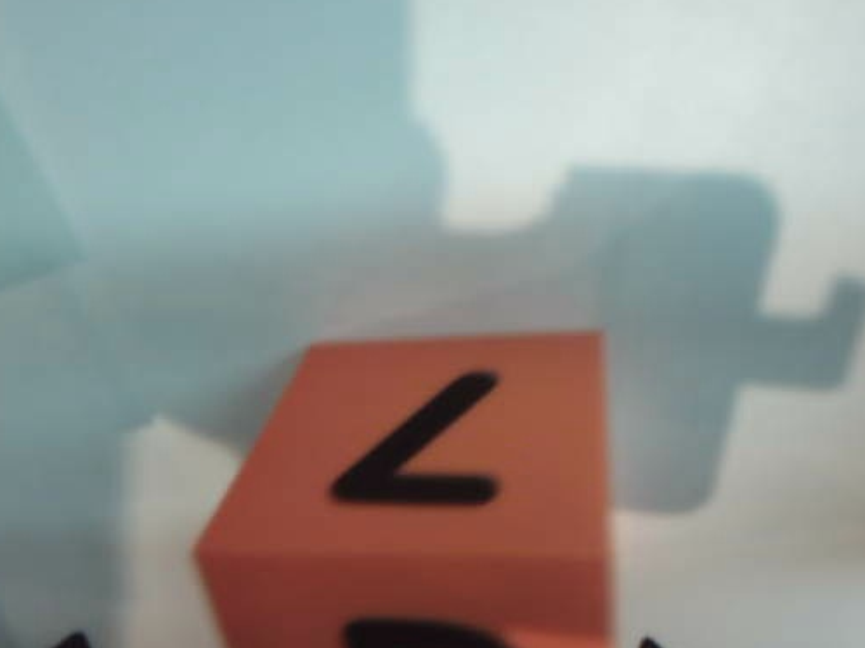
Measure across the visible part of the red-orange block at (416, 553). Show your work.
Real span: about 4.9 cm
Edge pixels: (198, 559), (607, 548)
Span in the image = sqrt((607 - 198)^2 + (559 - 548)^2) = 409 px
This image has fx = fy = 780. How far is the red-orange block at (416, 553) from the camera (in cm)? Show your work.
Distance from the camera = focal length * real span / span in the image = 780 * 4.9 / 409 = 9.3 cm
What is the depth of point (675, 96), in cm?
11.0
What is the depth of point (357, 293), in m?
0.13
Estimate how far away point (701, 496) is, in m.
0.14
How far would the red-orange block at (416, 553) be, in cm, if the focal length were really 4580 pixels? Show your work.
Distance from the camera = focal length * real span / span in the image = 4580 * 4.9 / 409 = 54.9 cm
